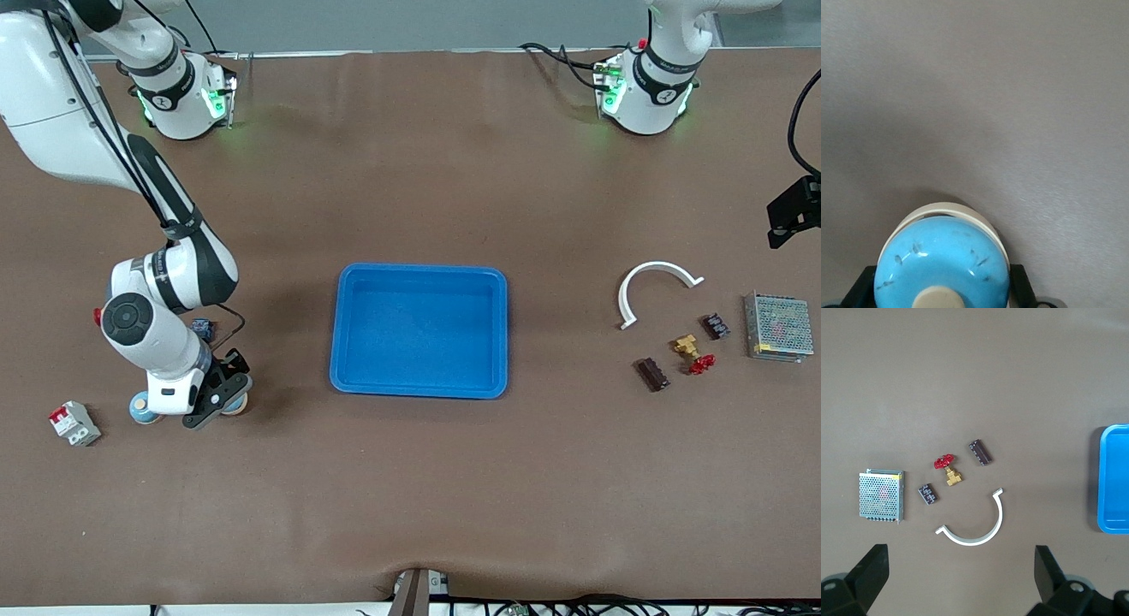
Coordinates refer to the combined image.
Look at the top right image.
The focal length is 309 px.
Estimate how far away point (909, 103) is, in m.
0.164
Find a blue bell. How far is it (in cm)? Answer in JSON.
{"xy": [942, 287], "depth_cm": 11.3}
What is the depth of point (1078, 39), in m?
0.166
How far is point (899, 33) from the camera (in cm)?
16.3
